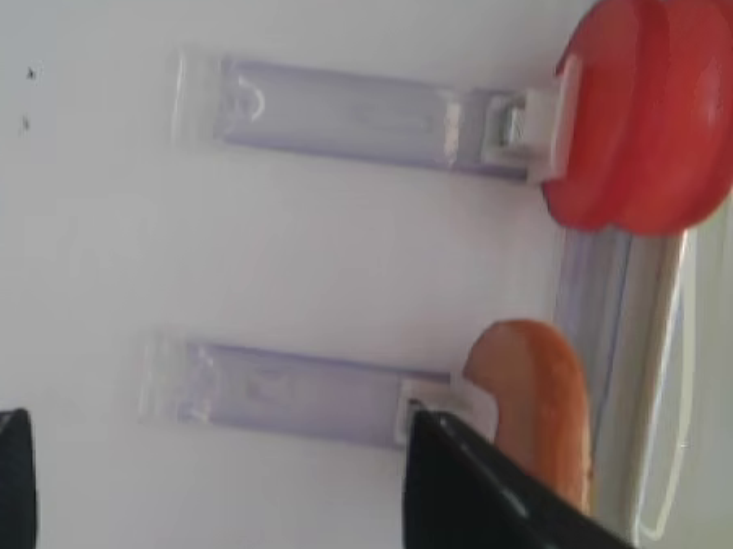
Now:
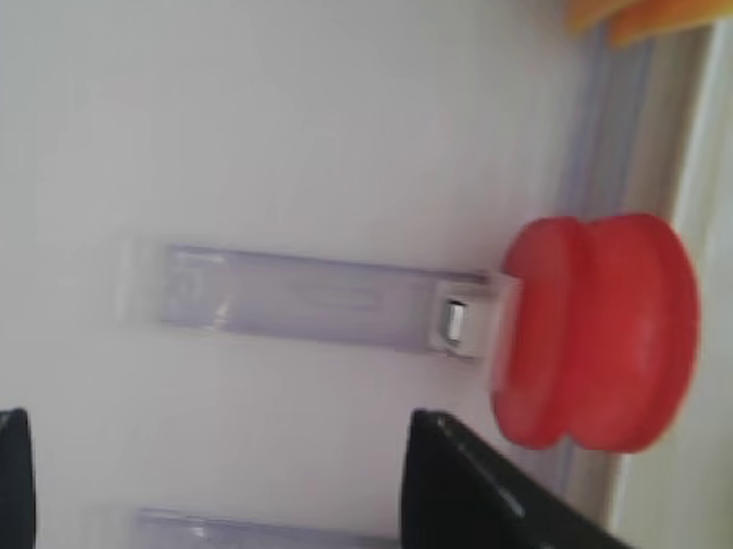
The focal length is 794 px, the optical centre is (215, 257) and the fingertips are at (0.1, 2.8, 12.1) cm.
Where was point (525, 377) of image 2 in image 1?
[585, 164]
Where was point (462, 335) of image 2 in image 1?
[519, 135]
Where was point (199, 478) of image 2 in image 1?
[249, 305]
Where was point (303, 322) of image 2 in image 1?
[357, 143]
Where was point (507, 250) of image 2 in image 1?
[570, 36]
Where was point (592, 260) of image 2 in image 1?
[663, 31]
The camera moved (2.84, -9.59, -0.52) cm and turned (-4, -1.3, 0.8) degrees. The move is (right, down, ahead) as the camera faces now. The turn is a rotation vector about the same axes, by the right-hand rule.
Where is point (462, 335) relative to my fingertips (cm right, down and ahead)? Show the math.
Same point in image 1: (519, 135)
Lens distortion: small
Corrected for the turn = (519, 135) rotated by (4, 1.3, -0.8) degrees = (542, 72)
Parallax in y = 72 - 335 = -263 px
Pixels from centre = 72 - 257 = -185 px
Depth = (focal length × move down - pixels from centre × move ahead) / parallax = (794 × (-9.59) - (-185) × (-0.52)) / (-263) = (-7614.46 - 96.2) / (-263) = -7710.66 / (-263) = 29.3 cm
Right of the camera = (x - centre x) × depth / focal length = (462 - 215) × 29.3 / 794 = 9.1 cm
Down from the camera = (y - centre y) × depth / focal length = (335 - 257) × 29.3 / 794 = 2.9 cm
From the fingertips = (right, down, depth) - fingertips = (9.1, 2.9, 29.3) - (0.1, 2.8, 12.1) = (9.0, 0.1, 17.2) cm
If I closed now, would that point be between the fingertips? no
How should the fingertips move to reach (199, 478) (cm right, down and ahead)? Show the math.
Same point in image 1: (249, 305)
Lens distortion: small
Corrected for the turn = (249, 305) rotated by (4, 1.3, -0.8) degrees = (267, 249)
Parallax in y = 249 - 478 = -229 px
Pixels from centre = 249 - 257 = -8 px
Depth = (focal length × move down - pixels from centre × move ahead) / parallax = (794 × (-9.59) - (-8) × (-0.52)) / (-229) = (-7614.46 - 4.16) / (-229) = -7618.62 / (-229) = 33.3 cm
Right of the camera = (x - centre x) × depth / focal length = (199 - 215) × 33.3 / 794 = -0.7 cm
Down from the camera = (y - centre y) × depth / focal length = (478 - 257) × 33.3 / 794 = 9.3 cm
From the fingertips = (right, down, depth) - fingertips = (-0.7, 9.3, 33.3) - (0.1, 2.8, 12.1) = (-0.8, 6.5, 21.2) cm
If I closed now, would that point be between the fingertips? no
